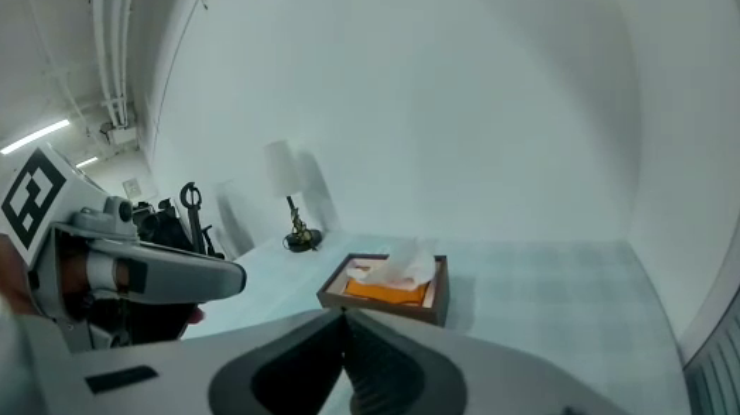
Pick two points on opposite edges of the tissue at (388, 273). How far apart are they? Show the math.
Real size: about 12.7 cm
Edges: (360, 283), (434, 257)
Apparent size = sqrt((434 - 360)^2 + (283 - 257)^2) = 78 px
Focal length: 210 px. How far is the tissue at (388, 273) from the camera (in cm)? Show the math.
Depth = focal length * real size / apparent size = 210 * 12.7 / 78 = 34.2 cm
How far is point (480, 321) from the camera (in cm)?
29.4
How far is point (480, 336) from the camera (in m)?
0.267
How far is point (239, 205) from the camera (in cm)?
130.7
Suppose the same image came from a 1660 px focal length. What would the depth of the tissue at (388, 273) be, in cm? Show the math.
Depth = focal length * real size / apparent size = 1660 * 12.7 / 78 = 270.3 cm
